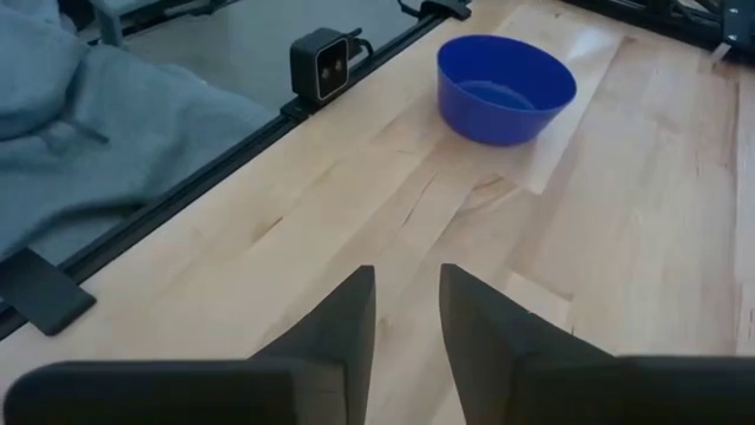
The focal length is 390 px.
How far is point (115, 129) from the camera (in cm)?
55.2
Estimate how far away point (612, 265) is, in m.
0.262
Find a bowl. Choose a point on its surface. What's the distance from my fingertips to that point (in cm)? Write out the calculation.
Where the fingertips would meet: at (413, 281), depth ≈ 10.9 cm
Bowl: at (507, 86), depth ≈ 37.5 cm
Forward = object depth - fingertip depth = 37.5 - 10.9 = 26.6 cm
Right of the fingertips ≈ 11.8 cm
Down from the fingertips ≈ -14.5 cm
Distance = √(forward² + right² + down²) = √(26.6² + 11.8² + (-14.5)²) = 32.5 cm
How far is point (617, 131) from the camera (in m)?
0.361
